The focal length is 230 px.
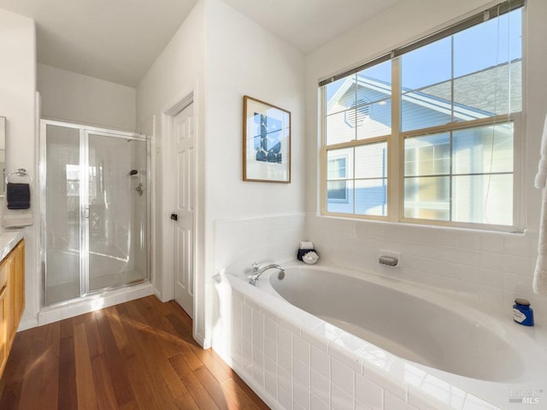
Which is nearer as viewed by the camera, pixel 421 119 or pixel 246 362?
pixel 246 362

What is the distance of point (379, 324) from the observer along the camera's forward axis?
5.61ft

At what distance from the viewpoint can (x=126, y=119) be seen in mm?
3158

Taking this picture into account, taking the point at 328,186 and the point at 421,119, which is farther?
the point at 328,186

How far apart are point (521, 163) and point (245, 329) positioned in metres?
1.88

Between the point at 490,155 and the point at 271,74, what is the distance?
174 cm

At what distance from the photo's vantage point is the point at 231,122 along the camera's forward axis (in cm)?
179

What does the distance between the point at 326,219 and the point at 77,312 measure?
2458 mm

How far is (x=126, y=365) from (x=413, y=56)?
2986mm

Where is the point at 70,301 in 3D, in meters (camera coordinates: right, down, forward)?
(-1.89, 0.91, 2.18)

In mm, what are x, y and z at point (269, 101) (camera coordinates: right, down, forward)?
(-34, -922, 2070)

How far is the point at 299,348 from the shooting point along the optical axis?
106 centimetres

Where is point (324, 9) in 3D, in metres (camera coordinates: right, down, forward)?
(0.40, -1.52, 1.82)

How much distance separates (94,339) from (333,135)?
8.69ft

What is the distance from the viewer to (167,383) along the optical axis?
1.38 meters

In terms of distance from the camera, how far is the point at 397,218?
1843mm

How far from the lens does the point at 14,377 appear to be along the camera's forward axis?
1400 millimetres

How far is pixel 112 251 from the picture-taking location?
2.77 m

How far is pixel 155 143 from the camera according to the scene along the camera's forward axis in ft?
8.35

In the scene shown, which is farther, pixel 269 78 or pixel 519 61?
pixel 269 78

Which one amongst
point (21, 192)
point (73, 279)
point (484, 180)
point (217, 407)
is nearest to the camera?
point (217, 407)

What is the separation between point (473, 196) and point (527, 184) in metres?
0.26

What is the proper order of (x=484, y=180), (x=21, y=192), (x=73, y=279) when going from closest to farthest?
(x=484, y=180), (x=21, y=192), (x=73, y=279)
